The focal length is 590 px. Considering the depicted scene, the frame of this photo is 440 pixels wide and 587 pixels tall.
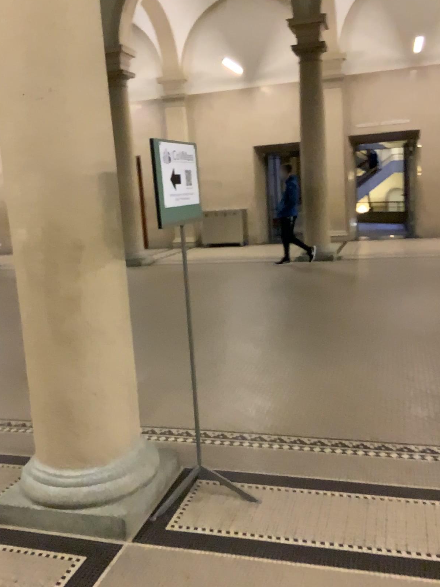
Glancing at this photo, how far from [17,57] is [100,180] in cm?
64

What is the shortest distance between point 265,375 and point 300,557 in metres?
2.43

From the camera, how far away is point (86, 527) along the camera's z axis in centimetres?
281

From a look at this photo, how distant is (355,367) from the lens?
4910mm

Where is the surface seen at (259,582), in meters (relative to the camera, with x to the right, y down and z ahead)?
(0.16, 1.15, 2.40)

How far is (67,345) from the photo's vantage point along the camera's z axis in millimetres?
2775

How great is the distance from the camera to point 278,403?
4.31 m

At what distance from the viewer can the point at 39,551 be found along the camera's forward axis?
2.70 m

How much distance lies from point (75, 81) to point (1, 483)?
7.39 feet

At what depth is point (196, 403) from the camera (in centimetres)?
448

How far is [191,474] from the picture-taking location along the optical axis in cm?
332

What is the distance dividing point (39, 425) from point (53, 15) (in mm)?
1890

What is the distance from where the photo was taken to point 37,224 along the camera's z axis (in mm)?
2690

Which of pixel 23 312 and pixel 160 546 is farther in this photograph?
pixel 23 312

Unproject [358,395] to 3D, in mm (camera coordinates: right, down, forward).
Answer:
(1016, 744, 4351)

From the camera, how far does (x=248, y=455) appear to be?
3516mm

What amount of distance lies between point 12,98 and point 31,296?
0.91 m

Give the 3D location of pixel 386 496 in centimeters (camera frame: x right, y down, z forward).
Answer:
(83, 101, 298)

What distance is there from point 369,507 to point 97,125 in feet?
7.32
